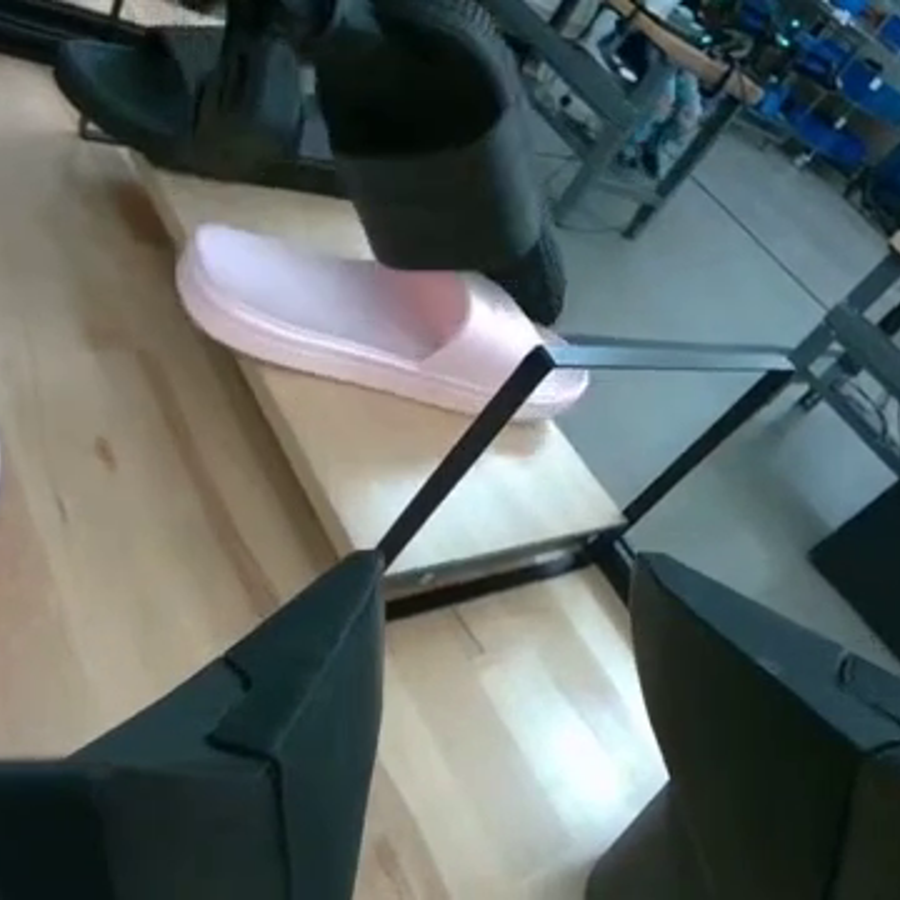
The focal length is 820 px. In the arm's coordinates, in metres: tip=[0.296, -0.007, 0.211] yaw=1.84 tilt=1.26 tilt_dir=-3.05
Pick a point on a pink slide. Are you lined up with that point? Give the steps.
Pink slide: at (368, 318)
Where the gripper would land if it went straight down: below the image
Error right in the image ~ 0.025 m
Error up in the image ~ 0.312 m
Image right, in the arm's axes = (cos(yaw), sin(yaw)) = (cos(1.84), sin(1.84)) = (-0.266, 0.964)
Image up, in the arm's axes = (-sin(yaw), cos(yaw)) = (-0.964, -0.266)
Move = error right * image right + error up * image up = 0.025 * (-0.266, 0.964) + 0.312 * (-0.964, -0.266) = (-0.307, -0.059) m
New position = tip + move = (0.296, -0.007) + (-0.307, -0.059) = (-0.011, -0.066) m
Distance to move = sqrt((-0.307)**2 + (-0.059)**2) = 0.313 m
Lined up (within 0.02 m)? 0.313 >= 0.02, so no
